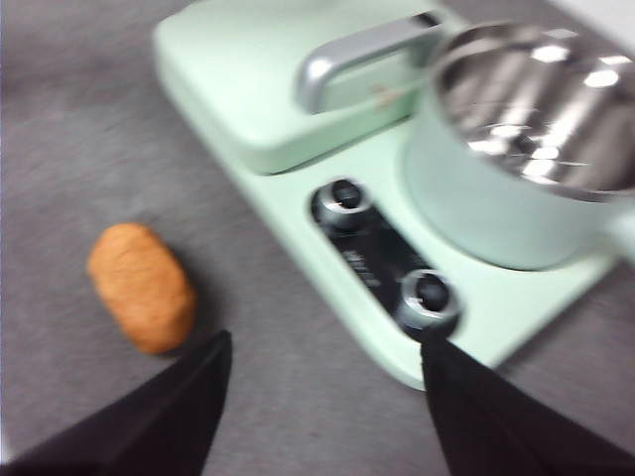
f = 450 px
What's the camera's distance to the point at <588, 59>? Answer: Roughly 0.299 meters.
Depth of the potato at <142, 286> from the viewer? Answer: Roughly 0.284 meters.
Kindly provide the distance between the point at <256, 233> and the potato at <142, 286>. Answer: Roughly 0.106 meters.
